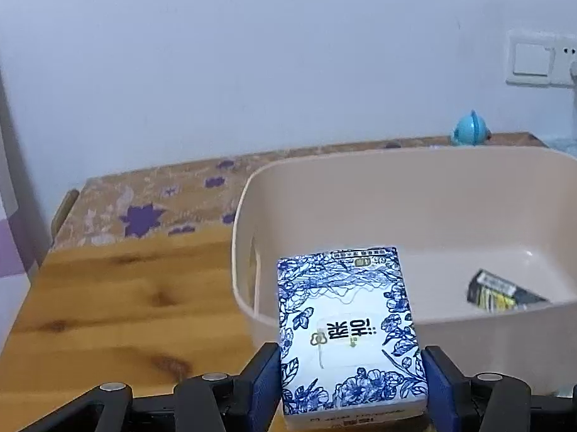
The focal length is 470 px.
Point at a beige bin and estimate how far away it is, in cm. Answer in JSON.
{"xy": [457, 210], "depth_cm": 43.4}
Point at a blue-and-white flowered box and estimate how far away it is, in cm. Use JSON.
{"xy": [352, 366], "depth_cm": 13.8}
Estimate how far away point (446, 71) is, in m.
0.676
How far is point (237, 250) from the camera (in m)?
0.286
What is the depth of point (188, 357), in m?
0.363
